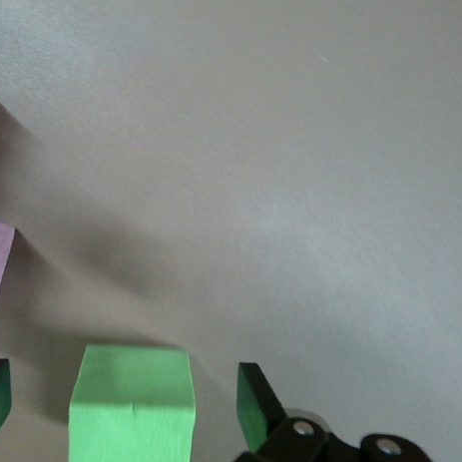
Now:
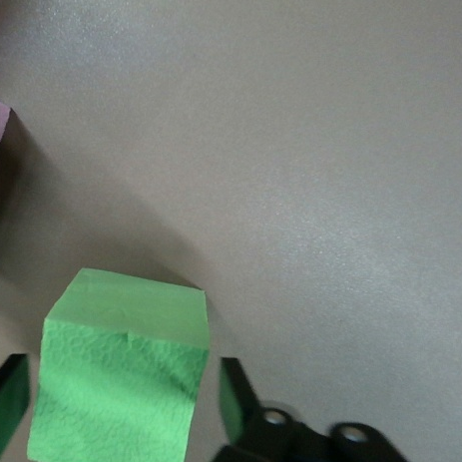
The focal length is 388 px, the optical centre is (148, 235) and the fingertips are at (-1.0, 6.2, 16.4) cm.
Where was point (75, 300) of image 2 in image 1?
[88, 381]
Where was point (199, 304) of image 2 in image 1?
[184, 367]
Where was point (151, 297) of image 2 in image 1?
[145, 366]
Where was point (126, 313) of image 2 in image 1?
[129, 388]
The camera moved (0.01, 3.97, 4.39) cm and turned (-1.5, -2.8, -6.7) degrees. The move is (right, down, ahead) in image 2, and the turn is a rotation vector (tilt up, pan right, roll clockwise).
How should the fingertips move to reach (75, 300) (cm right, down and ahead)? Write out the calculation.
In image 1: (88, 381)
Lens distortion: small
With the camera's turn undone = (88, 381) rotated by (1.5, 2.8, 6.7) degrees = (92, 362)
Disparity in y = 362 - 300 = 62 px
Pixels from centre = 362 - 235 = 127 px
Depth = (focal length * move down - pixels from centre * move ahead) / disparity = (388 * 3.97 - 127 * 4.39) / 62 = (1540.36 - 557.53) / 62 = 982.83 / 62 = 15.9 cm
Right of the camera = (x - centre x) * depth / focal length = (75 - 148) * 15.9 / 388 = -3.0 cm
Down from the camera = (y - centre y) * depth / focal length = (300 - 235) * 15.9 / 388 = 2.7 cm
Offset = (right, down, depth) - fingertips = (-3.0, 2.7, 15.9) - (-1.0, 6.2, 16.4) = (-2.0, -3.5, -0.5) cm
Would the fingertips close on that exact spot? no
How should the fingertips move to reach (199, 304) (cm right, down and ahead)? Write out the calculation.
In image 1: (184, 367)
Lens distortion: small
With the camera's turn undone = (184, 367) rotated by (1.5, 2.8, 6.7) degrees = (188, 361)
Disparity in y = 361 - 304 = 57 px
Pixels from centre = 361 - 235 = 126 px
Depth = (focal length * move down - pixels from centre * move ahead) / disparity = (388 * 3.97 - 126 * 4.39) / 57 = (1540.36 - 553.14) / 57 = 987.22 / 57 = 17.3 cm
Right of the camera = (x - centre x) * depth / focal length = (199 - 148) * 17.3 / 388 = 2.3 cm
Down from the camera = (y - centre y) * depth / focal length = (304 - 235) * 17.3 / 388 = 3.1 cm
Offset = (right, down, depth) - fingertips = (2.3, 3.1, 17.3) - (-1.0, 6.2, 16.4) = (3.3, -3.1, 0.9) cm
Would the fingertips close on that exact spot? no
